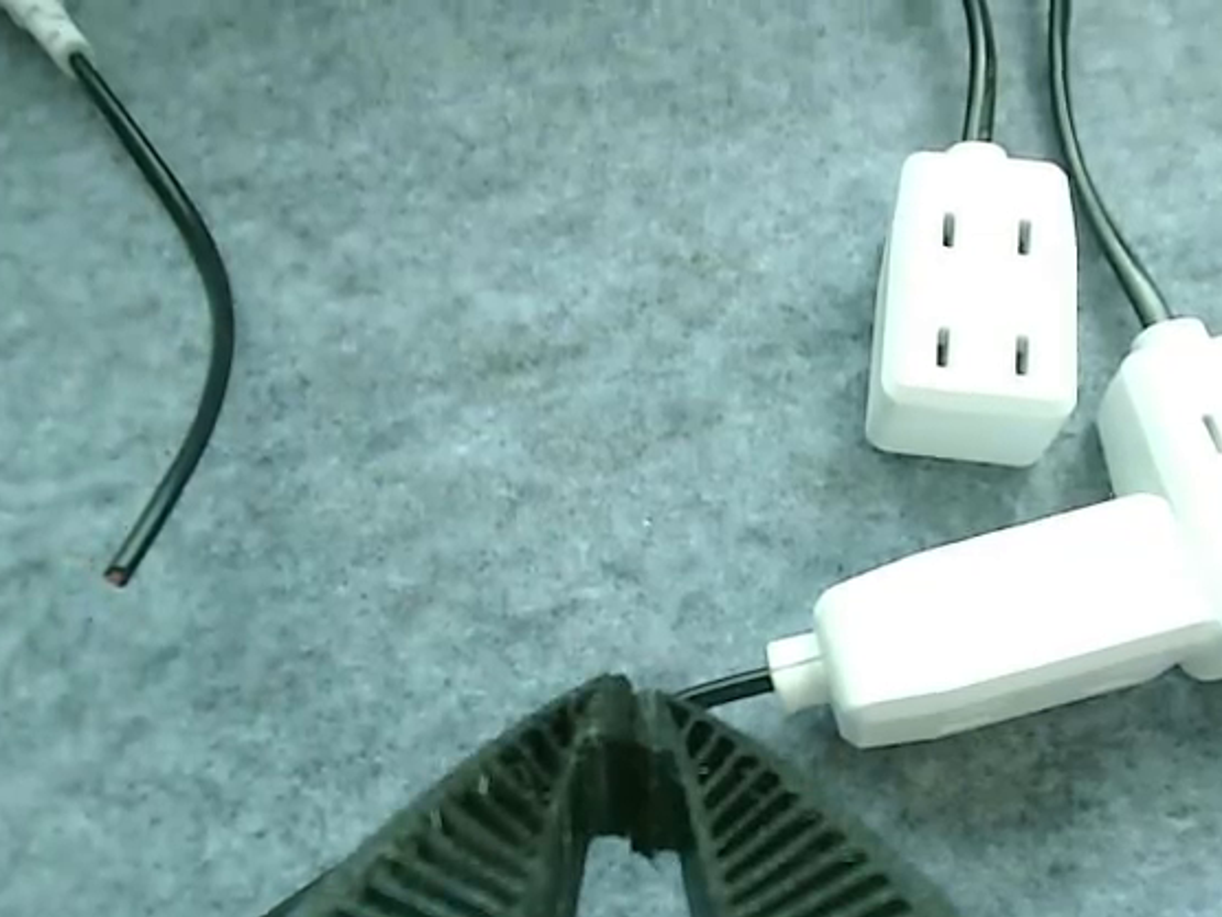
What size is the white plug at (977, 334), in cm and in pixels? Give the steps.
Physical size ~ 5.4 cm
Endpoints: (966, 459), (994, 145)
Apparent size = sqrt((994 - 966)**2 + (459 - 145)**2) = 315 px
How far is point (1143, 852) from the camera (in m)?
0.141
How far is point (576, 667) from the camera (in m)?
0.156
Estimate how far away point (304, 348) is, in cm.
18.0
